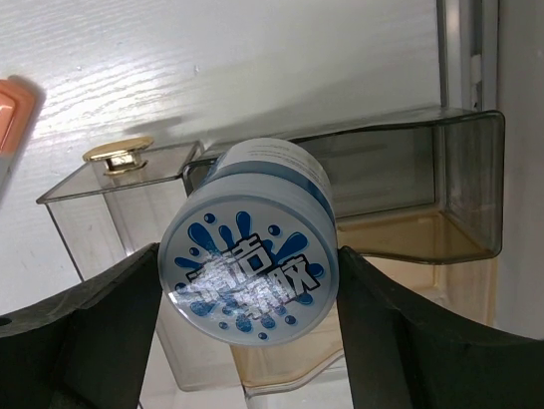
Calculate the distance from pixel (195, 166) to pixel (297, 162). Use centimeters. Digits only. 6.7
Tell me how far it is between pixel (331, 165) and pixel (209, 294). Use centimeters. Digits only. 15.4
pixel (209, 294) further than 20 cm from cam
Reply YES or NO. NO.
